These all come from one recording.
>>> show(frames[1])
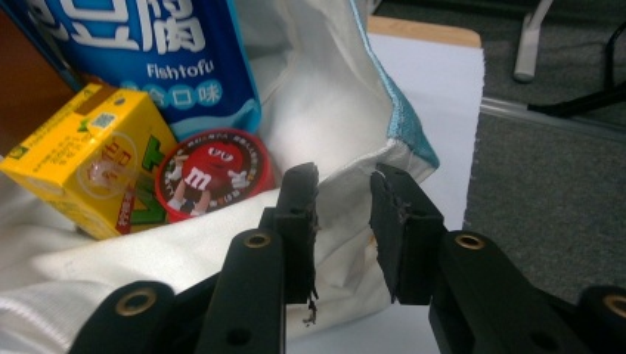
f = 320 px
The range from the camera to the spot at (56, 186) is 14.3 cm.
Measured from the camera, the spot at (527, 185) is 97.5 cm away.
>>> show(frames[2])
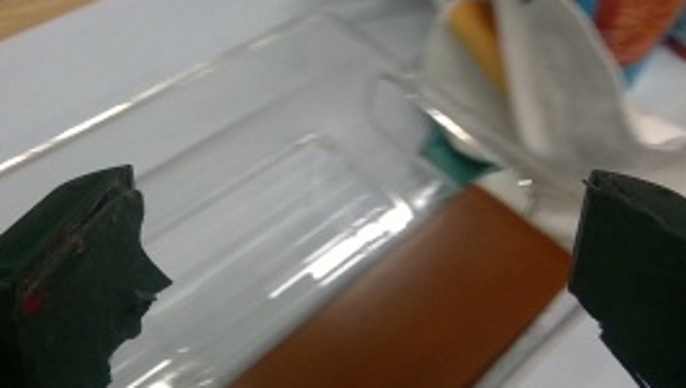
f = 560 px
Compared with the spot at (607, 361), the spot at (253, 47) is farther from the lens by 10.7 cm.
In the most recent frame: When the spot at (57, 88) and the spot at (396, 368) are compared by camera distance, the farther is the spot at (57, 88).
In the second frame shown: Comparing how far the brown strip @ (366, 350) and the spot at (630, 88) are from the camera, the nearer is the brown strip @ (366, 350).
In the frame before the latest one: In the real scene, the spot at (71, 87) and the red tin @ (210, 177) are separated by 9.5 cm, point to point.
